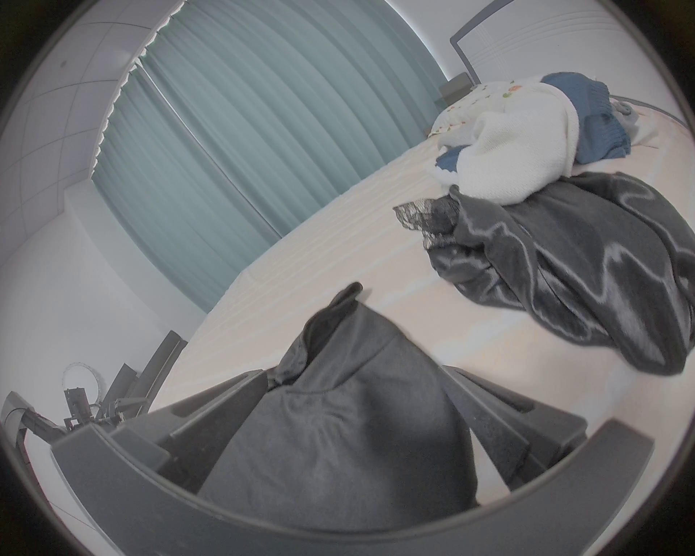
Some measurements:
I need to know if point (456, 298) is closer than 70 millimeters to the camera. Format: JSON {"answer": false}
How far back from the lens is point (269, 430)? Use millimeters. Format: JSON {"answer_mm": 134}
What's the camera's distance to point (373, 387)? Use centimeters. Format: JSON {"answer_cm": 11.6}
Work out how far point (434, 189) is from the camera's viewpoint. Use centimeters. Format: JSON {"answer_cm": 29.9}
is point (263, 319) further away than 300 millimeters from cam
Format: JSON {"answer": true}
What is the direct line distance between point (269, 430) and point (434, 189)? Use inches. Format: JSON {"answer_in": 16.1}
